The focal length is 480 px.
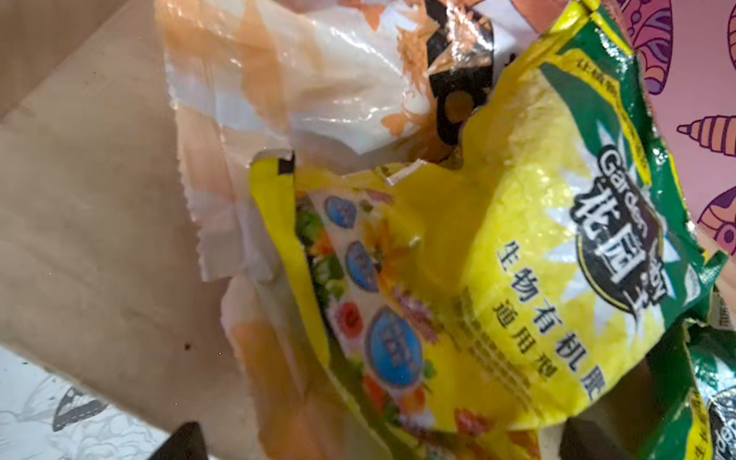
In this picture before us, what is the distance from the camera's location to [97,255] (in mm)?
130

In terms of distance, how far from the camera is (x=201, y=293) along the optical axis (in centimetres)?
14.0

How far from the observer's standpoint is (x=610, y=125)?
0.129 m

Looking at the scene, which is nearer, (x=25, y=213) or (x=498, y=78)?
(x=25, y=213)

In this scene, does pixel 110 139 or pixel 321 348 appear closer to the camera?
pixel 321 348

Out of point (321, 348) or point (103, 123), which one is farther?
point (103, 123)

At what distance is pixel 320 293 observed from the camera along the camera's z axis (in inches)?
4.25

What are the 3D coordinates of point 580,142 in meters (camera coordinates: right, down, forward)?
(0.057, -0.022, 0.123)

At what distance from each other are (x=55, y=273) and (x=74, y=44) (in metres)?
0.059

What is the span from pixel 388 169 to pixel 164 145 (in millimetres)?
68

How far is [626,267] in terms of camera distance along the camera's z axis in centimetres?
12.5

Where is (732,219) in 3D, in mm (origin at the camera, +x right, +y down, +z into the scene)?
(293, -9, 372)

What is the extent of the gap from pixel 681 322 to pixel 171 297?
6.62 inches

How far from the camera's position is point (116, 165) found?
0.446 ft

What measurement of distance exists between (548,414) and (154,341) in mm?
101

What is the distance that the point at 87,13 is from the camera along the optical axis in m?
0.127

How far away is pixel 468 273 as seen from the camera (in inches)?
4.38

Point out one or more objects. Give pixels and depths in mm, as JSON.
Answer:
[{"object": "orange-and-white bag", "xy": [309, 70], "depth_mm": 128}, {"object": "yellow-and-green fertilizer bag", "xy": [523, 240], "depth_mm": 116}]
